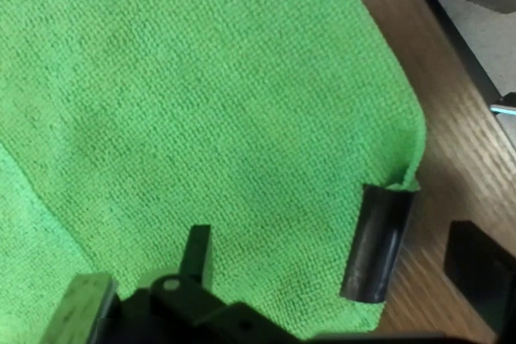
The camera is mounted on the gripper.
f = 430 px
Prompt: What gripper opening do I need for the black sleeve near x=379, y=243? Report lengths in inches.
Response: 0.7 in

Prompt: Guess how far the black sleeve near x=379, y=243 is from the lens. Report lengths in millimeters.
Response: 161 mm

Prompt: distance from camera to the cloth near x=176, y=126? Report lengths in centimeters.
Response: 17.4 cm

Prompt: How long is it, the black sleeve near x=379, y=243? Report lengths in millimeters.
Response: 45 mm

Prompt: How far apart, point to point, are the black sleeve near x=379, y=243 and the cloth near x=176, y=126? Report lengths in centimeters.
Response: 9.1 cm

